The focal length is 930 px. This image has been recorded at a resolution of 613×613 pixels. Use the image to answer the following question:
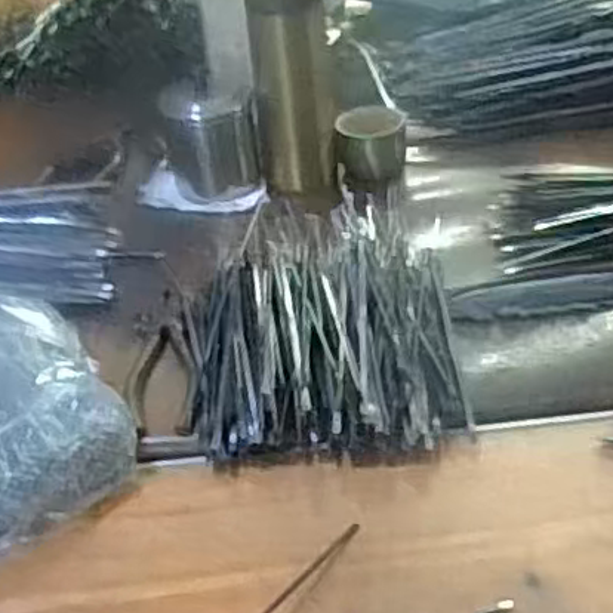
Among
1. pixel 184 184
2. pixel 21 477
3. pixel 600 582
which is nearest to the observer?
pixel 600 582

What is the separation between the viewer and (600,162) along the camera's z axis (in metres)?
0.840

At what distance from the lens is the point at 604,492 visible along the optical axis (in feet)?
1.743

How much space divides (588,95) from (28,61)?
2.001 feet

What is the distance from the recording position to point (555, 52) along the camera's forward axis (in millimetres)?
898

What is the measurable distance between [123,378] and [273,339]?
0.373ft

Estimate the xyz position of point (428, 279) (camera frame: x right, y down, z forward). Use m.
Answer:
(0.089, -0.020, 0.672)

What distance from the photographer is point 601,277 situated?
66.8 cm

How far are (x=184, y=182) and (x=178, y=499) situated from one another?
1.164ft

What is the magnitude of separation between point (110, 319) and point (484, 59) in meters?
0.475

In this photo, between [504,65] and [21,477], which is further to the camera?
[504,65]

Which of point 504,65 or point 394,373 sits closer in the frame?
point 394,373

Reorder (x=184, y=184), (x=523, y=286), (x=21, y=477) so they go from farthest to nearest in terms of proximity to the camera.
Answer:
(x=184, y=184)
(x=523, y=286)
(x=21, y=477)

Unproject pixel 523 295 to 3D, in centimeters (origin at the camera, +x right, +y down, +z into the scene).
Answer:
(15.8, -0.8, 66.7)

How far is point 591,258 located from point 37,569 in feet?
1.433

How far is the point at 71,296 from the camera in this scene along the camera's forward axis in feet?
2.285

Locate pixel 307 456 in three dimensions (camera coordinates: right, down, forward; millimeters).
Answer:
(1, 94, 579)

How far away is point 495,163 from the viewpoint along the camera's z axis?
33.50 inches

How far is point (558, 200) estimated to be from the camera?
74.8cm

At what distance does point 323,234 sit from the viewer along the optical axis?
726 millimetres

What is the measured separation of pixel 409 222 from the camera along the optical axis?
745 millimetres

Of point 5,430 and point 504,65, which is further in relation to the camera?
point 504,65

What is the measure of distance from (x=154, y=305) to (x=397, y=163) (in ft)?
0.888
